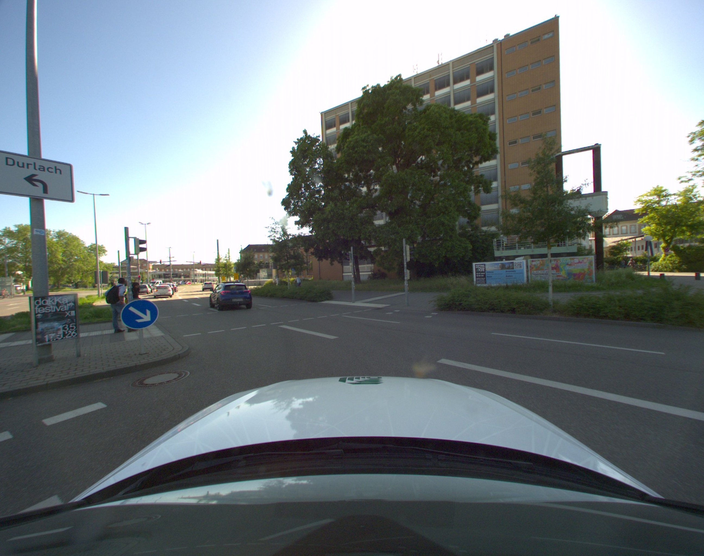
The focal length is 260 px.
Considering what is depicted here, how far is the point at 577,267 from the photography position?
16.3m

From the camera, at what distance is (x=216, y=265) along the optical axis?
50.6 metres

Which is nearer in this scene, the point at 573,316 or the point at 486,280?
the point at 573,316

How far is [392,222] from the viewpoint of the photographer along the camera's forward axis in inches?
919

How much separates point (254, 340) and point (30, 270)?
11564 cm

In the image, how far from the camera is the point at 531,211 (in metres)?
8.90

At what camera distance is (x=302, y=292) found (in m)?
19.8

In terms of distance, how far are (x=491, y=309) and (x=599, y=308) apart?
10.5 ft

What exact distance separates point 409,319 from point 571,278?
38.9ft

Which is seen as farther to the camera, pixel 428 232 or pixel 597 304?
pixel 428 232

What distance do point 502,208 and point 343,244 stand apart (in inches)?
619

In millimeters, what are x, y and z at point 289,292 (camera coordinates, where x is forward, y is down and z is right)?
(21125, 1246, -5423)

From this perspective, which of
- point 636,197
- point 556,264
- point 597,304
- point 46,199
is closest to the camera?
point 46,199

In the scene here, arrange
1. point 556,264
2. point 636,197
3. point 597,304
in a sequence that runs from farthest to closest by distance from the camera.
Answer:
point 636,197 → point 556,264 → point 597,304

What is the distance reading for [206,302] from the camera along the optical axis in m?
21.5

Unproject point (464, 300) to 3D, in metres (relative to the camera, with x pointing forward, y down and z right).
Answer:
(10.86, 0.97, 4.42)

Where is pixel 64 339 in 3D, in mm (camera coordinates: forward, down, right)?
(7809, 1835, -8681)

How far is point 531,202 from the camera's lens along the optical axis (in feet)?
30.8

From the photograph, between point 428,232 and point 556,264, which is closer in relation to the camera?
point 556,264

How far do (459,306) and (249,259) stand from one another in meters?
26.4

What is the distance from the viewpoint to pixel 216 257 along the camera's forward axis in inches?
1997

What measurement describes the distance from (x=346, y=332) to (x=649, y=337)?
7264 mm

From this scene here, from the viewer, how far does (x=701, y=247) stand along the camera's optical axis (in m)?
28.4
